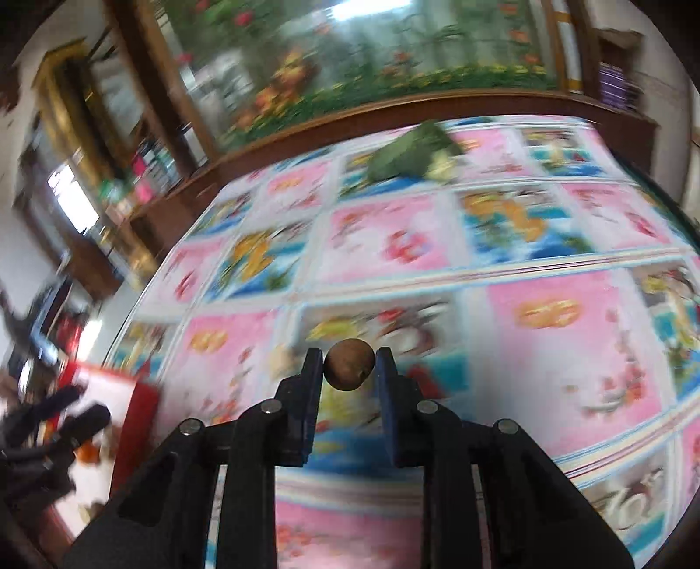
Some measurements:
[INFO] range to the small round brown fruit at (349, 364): 0.12 m
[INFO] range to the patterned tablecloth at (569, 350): 0.12 m
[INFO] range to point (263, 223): 0.36 m
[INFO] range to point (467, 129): 0.34 m
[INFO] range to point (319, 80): 0.94 m
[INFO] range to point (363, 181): 0.36 m
